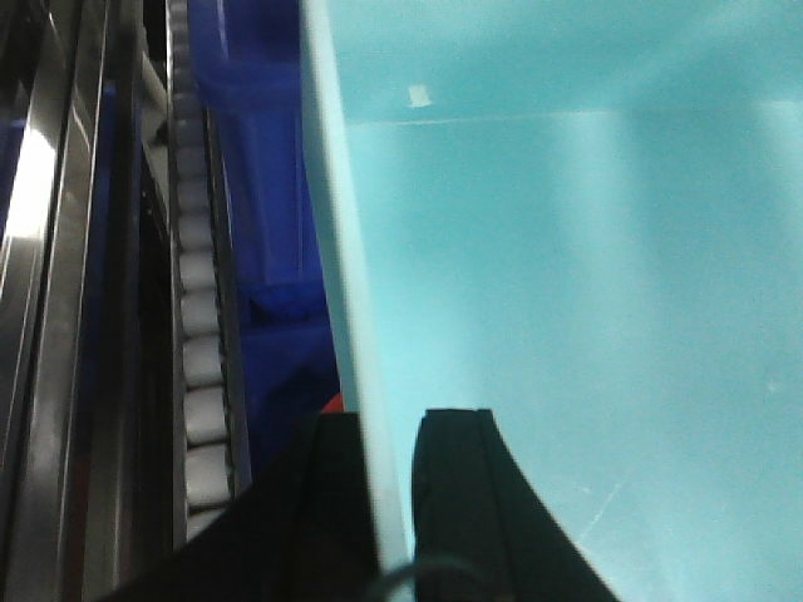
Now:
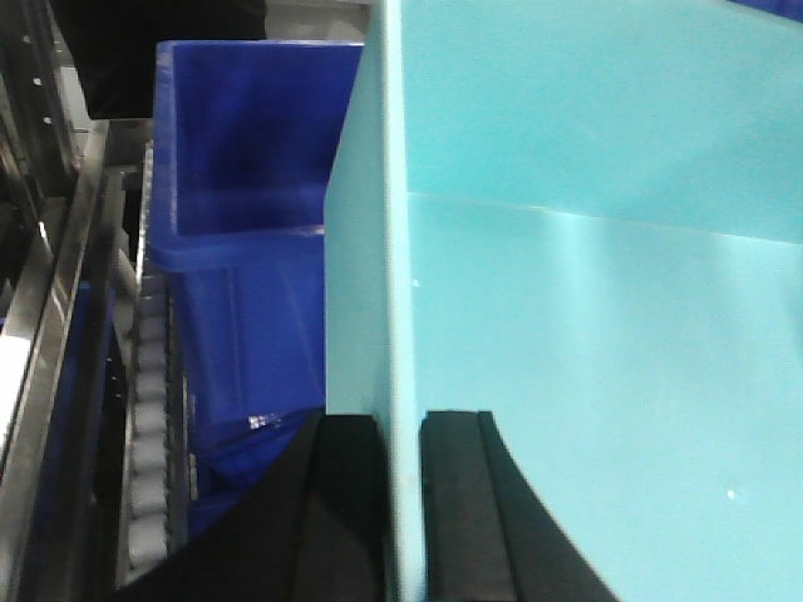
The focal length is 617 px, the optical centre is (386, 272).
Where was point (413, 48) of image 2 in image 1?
out of view
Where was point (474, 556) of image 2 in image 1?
on the gripper
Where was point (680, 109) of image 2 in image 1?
out of view
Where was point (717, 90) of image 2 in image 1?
out of view
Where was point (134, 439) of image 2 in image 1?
[182, 255]
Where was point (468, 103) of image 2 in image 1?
out of view
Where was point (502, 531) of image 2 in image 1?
on the gripper
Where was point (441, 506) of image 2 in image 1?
on the gripper
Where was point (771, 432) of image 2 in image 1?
out of view
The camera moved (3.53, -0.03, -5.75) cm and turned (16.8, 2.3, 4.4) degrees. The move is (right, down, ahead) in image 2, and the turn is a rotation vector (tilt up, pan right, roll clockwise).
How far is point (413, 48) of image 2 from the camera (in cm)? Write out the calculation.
Same point in image 1: out of view, so can't triangulate
Estimated depth ≈ 22.2 cm
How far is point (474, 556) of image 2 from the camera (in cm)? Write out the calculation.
Same point in image 1: it moves with the camera, so can't triangulate
Estimated depth ≈ 7.7 cm
